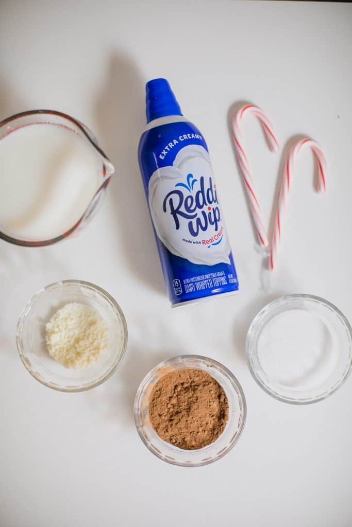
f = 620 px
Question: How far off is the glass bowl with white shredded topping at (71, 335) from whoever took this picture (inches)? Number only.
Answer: 22.9

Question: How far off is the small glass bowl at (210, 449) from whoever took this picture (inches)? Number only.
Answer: 23.1

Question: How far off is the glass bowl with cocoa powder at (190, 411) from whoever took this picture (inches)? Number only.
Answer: 22.7

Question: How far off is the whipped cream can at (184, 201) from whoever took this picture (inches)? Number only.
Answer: 21.7

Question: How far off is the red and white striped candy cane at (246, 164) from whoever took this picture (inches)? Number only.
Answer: 23.8

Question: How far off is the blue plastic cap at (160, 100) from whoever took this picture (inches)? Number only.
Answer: 21.6

